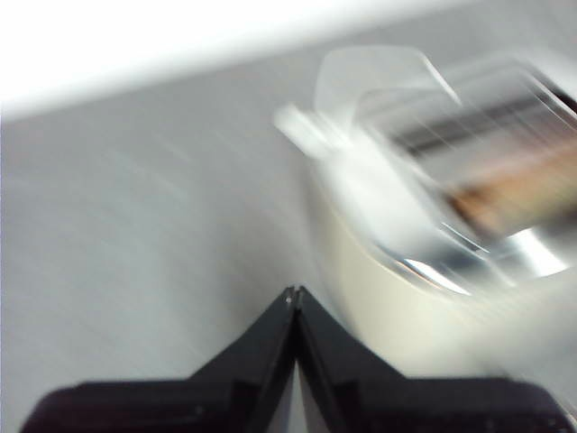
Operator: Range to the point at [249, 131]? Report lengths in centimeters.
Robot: Around 62.1 centimeters.
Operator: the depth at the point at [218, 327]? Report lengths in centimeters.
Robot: Around 42.7 centimeters.
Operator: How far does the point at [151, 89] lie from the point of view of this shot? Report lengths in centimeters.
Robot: Around 69.4 centimeters.
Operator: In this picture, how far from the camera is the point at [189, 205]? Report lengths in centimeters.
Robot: Around 53.7 centimeters.
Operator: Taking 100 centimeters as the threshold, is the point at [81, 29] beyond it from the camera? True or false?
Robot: False.
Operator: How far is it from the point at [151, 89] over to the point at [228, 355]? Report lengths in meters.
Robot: Around 0.693 meters.
